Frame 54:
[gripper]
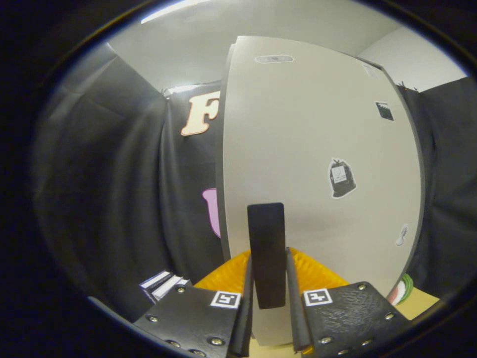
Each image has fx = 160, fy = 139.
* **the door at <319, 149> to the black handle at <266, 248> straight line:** 0.144 meters
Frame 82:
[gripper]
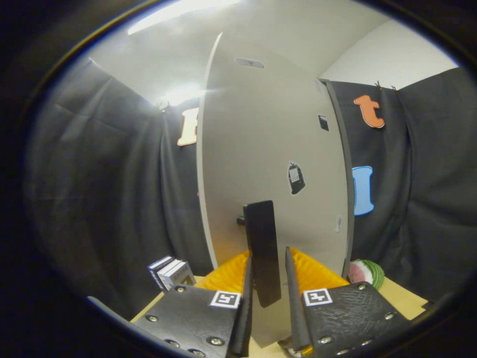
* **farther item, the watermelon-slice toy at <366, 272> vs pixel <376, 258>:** pixel <376, 258>
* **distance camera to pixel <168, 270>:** 0.494 meters
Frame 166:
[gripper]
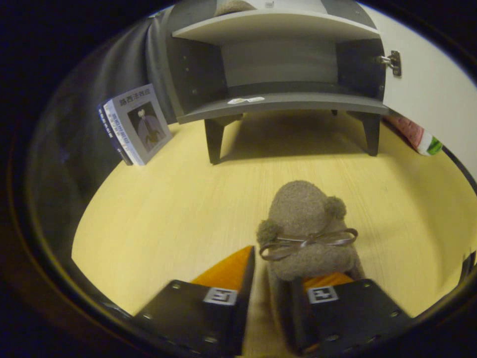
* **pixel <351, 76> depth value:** 0.257 meters
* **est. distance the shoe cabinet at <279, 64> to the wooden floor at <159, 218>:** 0.534 meters
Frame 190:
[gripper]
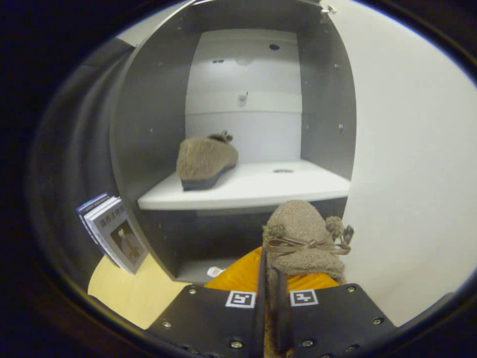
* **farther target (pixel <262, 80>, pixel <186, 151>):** pixel <262, 80>
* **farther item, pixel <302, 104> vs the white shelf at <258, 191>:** pixel <302, 104>
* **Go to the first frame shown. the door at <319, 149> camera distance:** 0.177 meters
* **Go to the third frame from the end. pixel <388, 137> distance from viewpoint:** 0.603 meters
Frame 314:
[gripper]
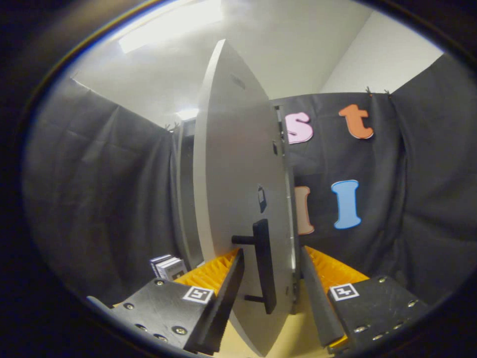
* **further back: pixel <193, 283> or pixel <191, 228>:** pixel <191, 228>
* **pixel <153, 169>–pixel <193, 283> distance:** 1.181 meters
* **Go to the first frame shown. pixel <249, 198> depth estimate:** 0.181 meters
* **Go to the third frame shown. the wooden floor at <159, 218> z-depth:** 0.263 meters
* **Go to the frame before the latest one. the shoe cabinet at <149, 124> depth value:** 0.237 meters
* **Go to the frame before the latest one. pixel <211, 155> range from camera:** 0.232 meters
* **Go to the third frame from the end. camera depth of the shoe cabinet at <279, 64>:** 0.357 meters
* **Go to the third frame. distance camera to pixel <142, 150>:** 0.419 meters
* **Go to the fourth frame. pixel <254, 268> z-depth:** 0.100 meters
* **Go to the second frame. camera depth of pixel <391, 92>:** 0.562 meters
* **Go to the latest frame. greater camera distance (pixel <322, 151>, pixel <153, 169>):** pixel <153, 169>
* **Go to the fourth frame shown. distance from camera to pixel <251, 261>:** 0.110 meters
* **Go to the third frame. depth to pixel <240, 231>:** 0.211 meters
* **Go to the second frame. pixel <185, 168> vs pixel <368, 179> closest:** pixel <368, 179>
